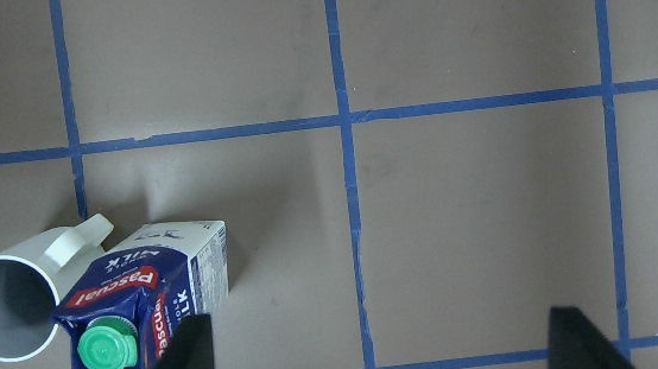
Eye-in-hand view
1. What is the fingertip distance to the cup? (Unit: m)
0.424 m.
